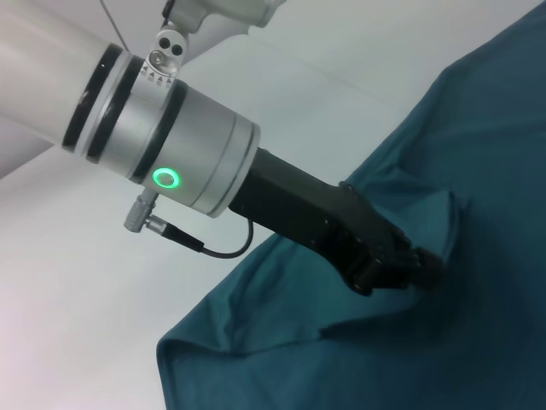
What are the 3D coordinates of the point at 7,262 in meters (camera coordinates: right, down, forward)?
(-0.301, 0.062, 0.579)

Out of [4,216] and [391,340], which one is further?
[4,216]

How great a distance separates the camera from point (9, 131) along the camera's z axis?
68.6cm

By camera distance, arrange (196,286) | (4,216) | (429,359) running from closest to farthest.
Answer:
(429,359) < (196,286) < (4,216)

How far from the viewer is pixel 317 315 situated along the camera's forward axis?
422 millimetres

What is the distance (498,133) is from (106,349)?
1.366 feet

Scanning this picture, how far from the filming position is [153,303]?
48.5cm

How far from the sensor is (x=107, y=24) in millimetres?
682

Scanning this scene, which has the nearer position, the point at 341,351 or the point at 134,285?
the point at 341,351

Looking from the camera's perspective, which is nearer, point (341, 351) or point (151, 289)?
point (341, 351)

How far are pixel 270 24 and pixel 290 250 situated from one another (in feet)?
1.463

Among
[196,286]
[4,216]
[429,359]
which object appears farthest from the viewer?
[4,216]

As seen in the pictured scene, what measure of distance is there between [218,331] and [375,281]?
155mm

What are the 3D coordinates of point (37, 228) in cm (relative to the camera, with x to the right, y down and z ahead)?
(-27.9, 2.6, 60.5)

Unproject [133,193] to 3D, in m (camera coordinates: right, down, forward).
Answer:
(-0.169, -0.015, 0.602)

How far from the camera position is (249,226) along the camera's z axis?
507 mm

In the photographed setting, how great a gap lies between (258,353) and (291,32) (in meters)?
0.502

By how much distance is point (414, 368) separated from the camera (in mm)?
373

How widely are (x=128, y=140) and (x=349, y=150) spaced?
32.3 cm

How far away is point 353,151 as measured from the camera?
0.549m

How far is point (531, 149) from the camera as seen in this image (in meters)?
0.475

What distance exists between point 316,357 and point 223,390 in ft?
0.251

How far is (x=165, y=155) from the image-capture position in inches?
10.84
